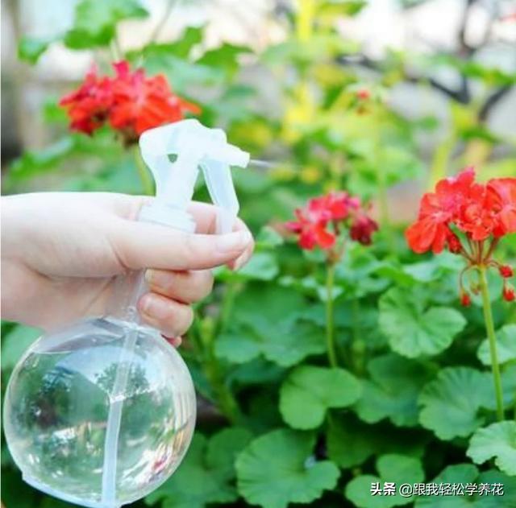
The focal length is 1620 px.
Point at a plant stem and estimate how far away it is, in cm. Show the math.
Location: (492, 340)
Edges: (482, 264), (501, 420)
Span in pixels = √((501 - 482)² + (420 - 264)²) = 157 px
Actual span ≈ 9.4 cm
Distance from the camera = focal length · actual span / span in pixels = 1620 · 9.4 / 157 = 97.0 cm
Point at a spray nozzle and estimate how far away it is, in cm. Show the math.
Location: (184, 167)
Edges: (172, 123), (217, 232)
Span in pixels = √((217 - 172)² + (232 - 123)²) = 118 px
Actual span ≈ 6.2 cm
Distance from the camera = focal length · actual span / span in pixels = 1620 · 6.2 / 118 = 85.1 cm
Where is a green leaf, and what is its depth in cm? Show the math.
Location: (270, 328)
Edges: (217, 338), (322, 328)
Span in pixels = √((322 - 217)² + (338 - 328)²) = 105 px
Actual span ≈ 7.7 cm
Distance from the camera = focal length · actual span / span in pixels = 1620 · 7.7 / 105 = 118.8 cm
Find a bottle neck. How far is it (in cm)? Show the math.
Location: (136, 278)
Edges: (117, 318), (172, 207)
Span in pixels = √((172 - 117)² + (318 - 207)²) = 124 px
Actual span ≈ 6.8 cm
Distance from the camera = focal length · actual span / span in pixels = 1620 · 6.8 / 124 = 88.8 cm
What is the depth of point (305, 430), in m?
1.106
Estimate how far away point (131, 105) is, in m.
1.150
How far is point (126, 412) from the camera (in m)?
0.867
